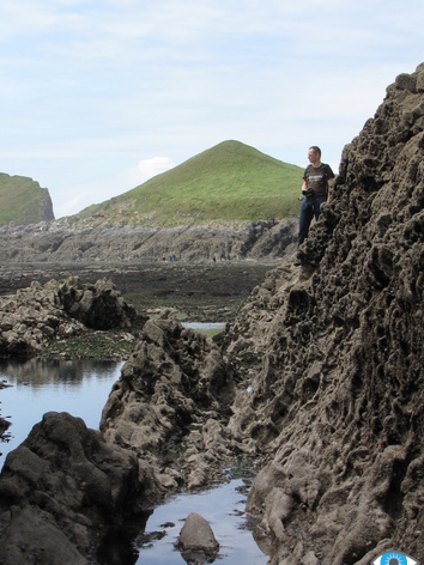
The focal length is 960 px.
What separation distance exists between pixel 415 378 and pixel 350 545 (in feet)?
6.90

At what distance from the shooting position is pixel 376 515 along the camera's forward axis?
11.1m

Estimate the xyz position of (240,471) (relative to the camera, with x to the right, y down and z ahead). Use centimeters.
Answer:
(56, 379, 1944)

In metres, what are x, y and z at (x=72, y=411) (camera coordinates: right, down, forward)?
(-3.88, 3.58, 26.80)

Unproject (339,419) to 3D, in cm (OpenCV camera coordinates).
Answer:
(186, 200, 1414)

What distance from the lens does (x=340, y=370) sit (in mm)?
15973

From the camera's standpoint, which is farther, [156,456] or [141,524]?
[156,456]

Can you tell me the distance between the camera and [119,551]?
48.2ft

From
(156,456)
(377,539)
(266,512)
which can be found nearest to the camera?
(377,539)

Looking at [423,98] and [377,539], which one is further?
[423,98]

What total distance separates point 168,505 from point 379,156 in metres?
7.31

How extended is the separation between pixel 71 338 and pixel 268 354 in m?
21.3

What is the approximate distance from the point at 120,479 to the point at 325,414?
3.67 metres

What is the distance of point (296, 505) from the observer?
45.3 feet

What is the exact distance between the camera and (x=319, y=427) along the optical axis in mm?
14882

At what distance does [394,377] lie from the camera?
40.1 feet

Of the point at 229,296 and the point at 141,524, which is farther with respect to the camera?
the point at 229,296

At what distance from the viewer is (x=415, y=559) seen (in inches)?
389

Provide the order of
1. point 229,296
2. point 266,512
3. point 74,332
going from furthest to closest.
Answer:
point 229,296
point 74,332
point 266,512

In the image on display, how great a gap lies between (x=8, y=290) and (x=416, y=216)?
197 feet

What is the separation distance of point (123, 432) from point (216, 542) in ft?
21.4

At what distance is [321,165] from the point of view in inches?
900

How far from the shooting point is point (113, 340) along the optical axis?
137ft
